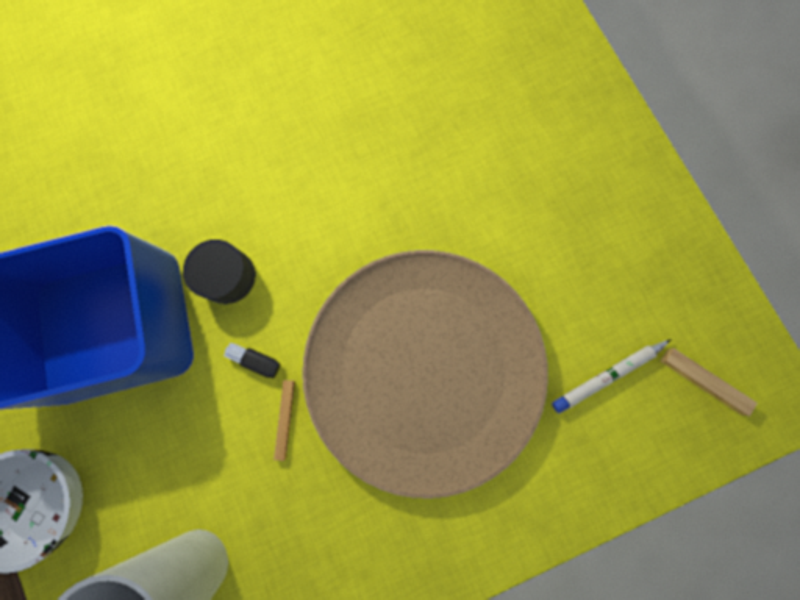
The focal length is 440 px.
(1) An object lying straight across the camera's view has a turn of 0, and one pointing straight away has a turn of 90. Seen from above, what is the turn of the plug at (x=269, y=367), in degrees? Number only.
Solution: 23
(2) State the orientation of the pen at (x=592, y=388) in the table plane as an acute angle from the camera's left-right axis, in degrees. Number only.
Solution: 30
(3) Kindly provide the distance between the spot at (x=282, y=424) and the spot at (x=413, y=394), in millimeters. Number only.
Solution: 109
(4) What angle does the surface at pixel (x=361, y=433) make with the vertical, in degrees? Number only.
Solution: 75
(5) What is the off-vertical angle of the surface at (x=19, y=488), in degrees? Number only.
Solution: 89
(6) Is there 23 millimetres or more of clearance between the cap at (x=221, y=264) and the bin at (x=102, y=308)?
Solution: no
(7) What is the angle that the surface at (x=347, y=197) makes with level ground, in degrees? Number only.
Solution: 0
